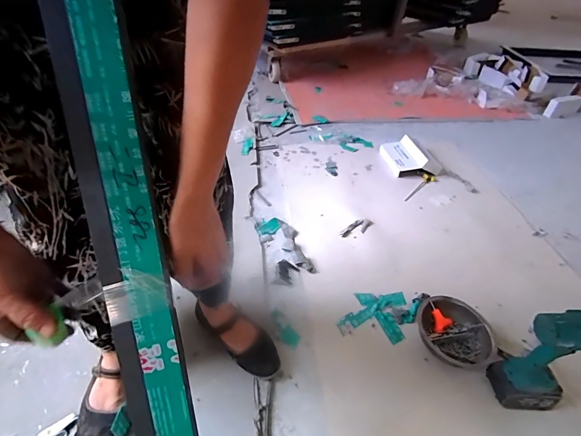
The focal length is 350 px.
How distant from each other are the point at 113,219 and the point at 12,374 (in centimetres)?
68.2

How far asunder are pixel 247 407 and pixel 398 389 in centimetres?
33.3

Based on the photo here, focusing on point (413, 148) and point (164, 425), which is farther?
point (413, 148)

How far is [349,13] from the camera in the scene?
2091mm

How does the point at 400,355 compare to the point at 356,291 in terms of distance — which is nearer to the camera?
the point at 400,355

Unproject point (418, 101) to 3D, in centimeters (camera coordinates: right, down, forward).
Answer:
(73.9, -67.4, 201.8)

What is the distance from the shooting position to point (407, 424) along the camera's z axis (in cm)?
71.6

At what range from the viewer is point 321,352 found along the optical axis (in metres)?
0.844

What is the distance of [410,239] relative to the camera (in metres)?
1.140

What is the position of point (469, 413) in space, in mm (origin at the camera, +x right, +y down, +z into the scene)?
(378, 412, 738)

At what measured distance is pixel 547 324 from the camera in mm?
629

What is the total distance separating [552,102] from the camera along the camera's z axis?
6.453ft

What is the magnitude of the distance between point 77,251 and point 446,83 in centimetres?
212.2

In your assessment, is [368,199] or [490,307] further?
[368,199]

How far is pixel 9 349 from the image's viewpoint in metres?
0.808

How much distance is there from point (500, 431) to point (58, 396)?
3.034 feet

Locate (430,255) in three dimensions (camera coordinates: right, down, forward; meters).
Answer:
(0.440, 0.116, 1.097)

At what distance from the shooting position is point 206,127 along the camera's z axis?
13.97 inches

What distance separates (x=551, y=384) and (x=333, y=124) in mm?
1325

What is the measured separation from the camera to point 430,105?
6.628ft

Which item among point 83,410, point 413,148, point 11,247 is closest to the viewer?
point 11,247

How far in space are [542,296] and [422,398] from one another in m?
0.486

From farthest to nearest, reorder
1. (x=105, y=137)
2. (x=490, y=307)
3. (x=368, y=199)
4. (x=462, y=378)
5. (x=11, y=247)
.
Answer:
(x=368, y=199)
(x=490, y=307)
(x=462, y=378)
(x=11, y=247)
(x=105, y=137)
